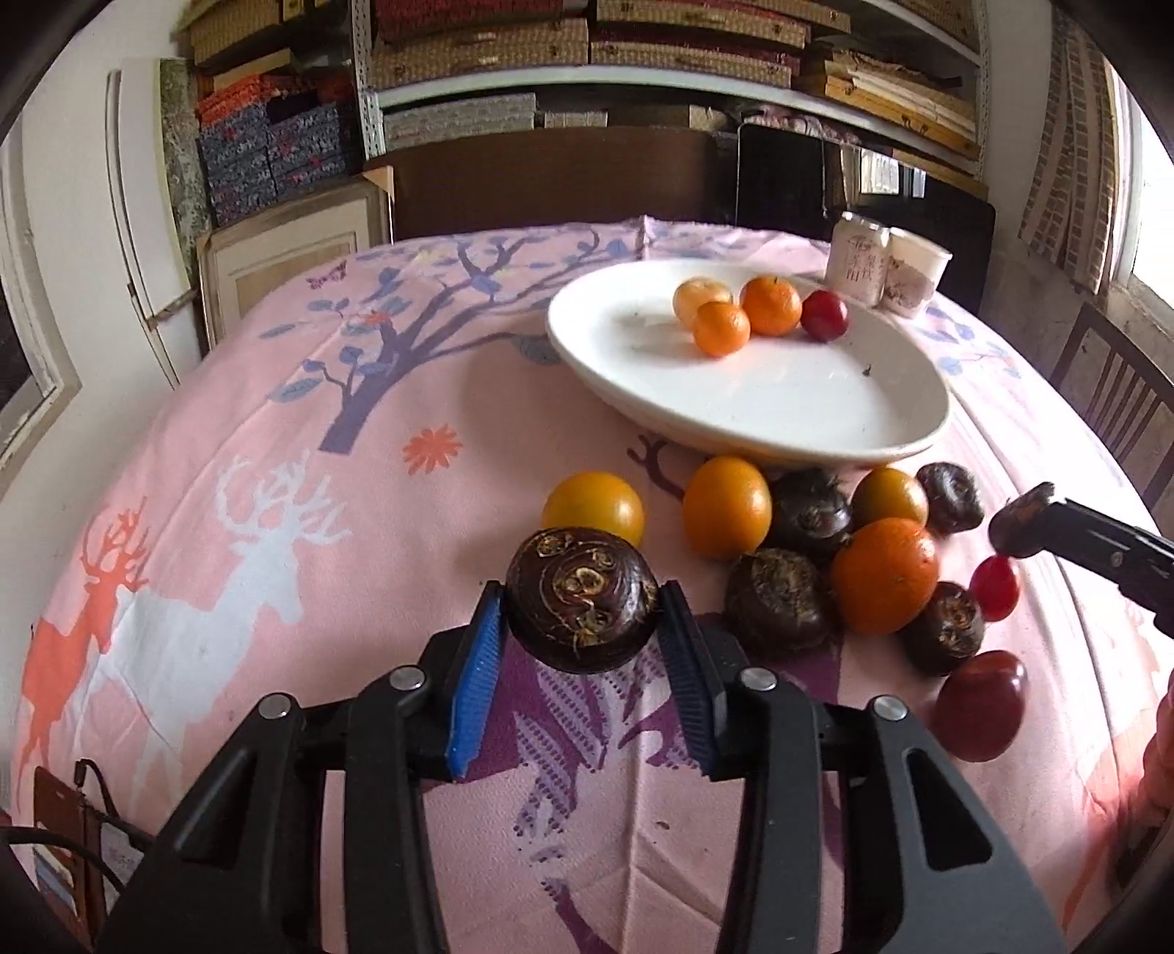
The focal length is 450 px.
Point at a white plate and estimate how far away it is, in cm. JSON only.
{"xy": [858, 398], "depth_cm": 23.9}
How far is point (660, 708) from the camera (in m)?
0.132
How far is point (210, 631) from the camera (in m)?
0.139
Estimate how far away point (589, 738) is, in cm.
12.5
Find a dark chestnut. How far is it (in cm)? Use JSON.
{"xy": [580, 591], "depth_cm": 10.8}
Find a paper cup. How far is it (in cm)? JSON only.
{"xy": [919, 263], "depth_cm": 31.3}
